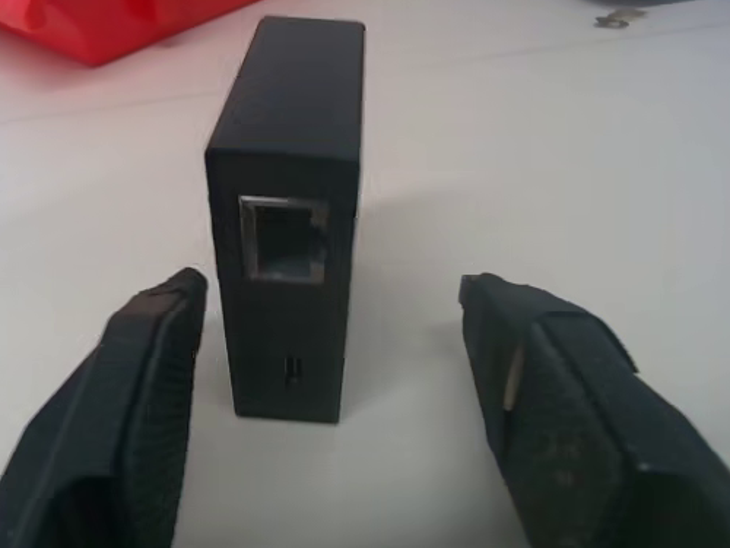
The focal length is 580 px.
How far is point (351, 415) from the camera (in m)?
0.104
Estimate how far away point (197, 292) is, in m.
0.106
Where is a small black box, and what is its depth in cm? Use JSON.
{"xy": [288, 205], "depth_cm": 7.8}
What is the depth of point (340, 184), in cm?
7.5
